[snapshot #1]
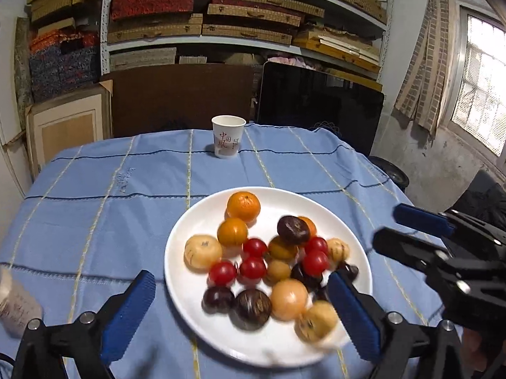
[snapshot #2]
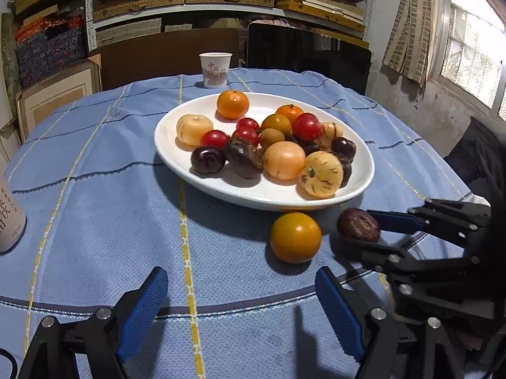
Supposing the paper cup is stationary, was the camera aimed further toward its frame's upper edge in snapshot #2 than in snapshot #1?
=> no
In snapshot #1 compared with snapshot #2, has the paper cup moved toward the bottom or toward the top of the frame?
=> toward the bottom
